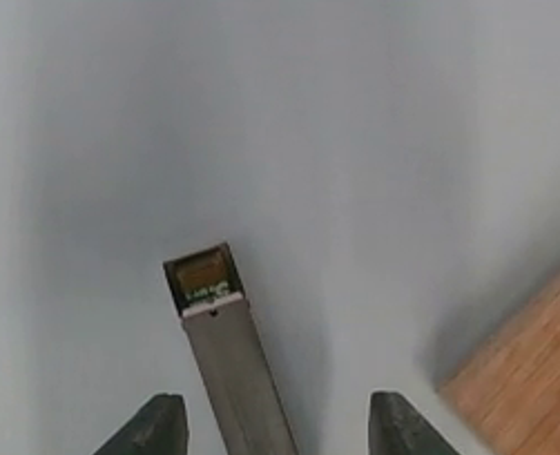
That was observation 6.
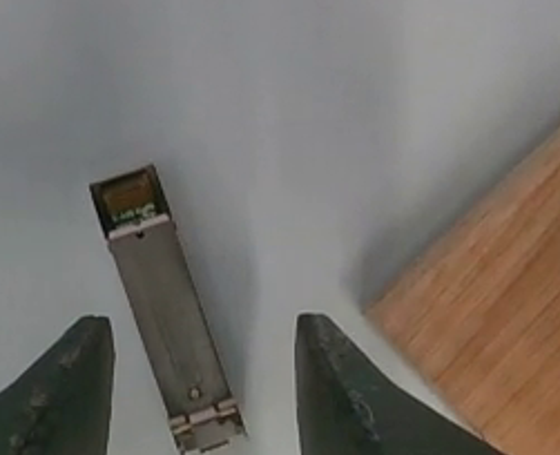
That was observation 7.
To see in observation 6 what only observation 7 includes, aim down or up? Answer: down
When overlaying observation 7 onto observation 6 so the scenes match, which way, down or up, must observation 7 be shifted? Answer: down
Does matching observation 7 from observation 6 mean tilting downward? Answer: yes
